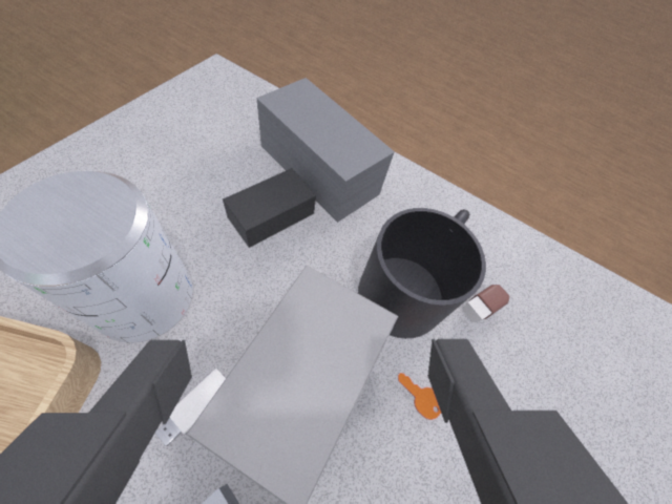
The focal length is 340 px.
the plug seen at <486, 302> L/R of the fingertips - right
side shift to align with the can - left by 11.0 centimeters
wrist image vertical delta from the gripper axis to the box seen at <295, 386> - down by 5.0 centimeters
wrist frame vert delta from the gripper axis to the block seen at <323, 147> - up by 6.3 centimeters
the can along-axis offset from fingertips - 5.1 centimeters
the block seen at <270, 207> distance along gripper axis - 18.4 centimeters
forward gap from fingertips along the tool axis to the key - 9.1 centimeters
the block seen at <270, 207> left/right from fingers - left by 4.6 centimeters
